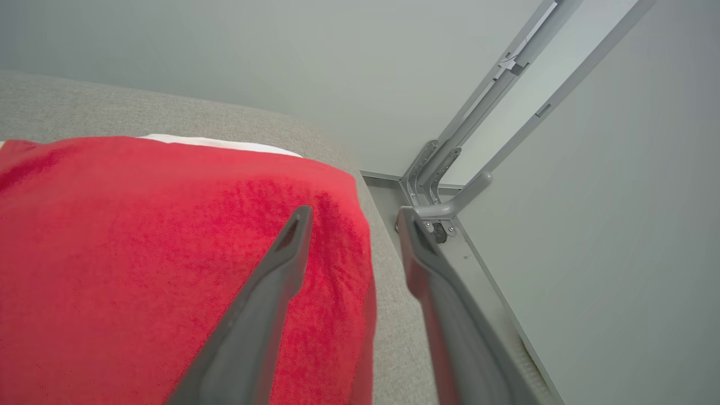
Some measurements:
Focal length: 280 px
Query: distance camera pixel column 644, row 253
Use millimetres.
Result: 468 millimetres
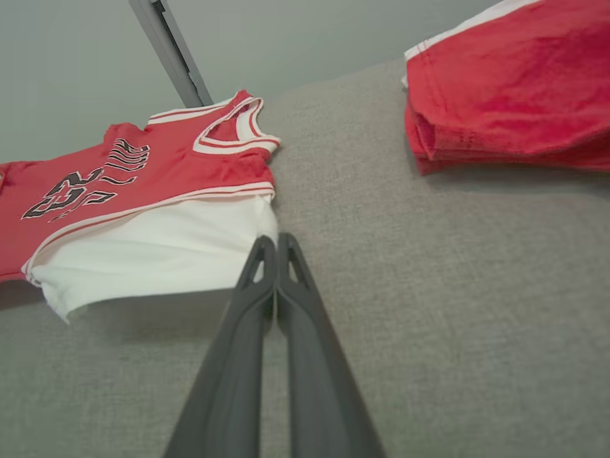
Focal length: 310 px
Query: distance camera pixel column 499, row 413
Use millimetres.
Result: 117 millimetres
